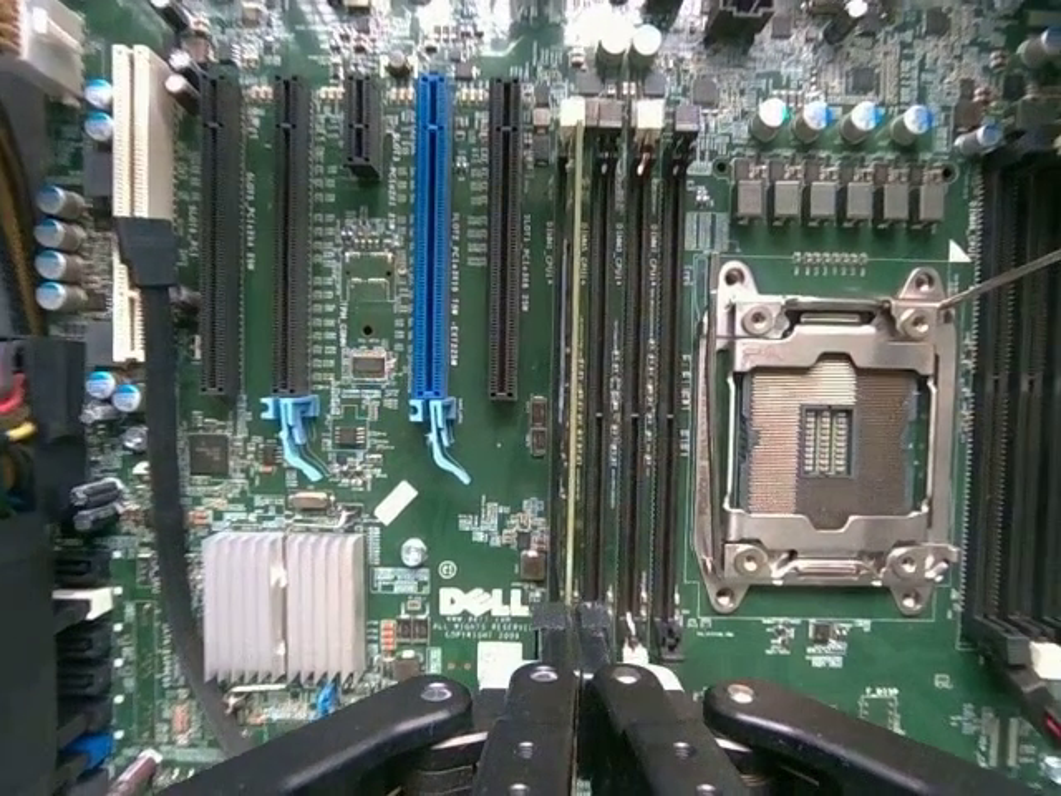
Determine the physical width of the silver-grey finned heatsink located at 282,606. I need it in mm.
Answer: That'd be about 45mm.
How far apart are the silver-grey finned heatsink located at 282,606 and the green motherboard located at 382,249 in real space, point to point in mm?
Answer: Estimated: 108mm.
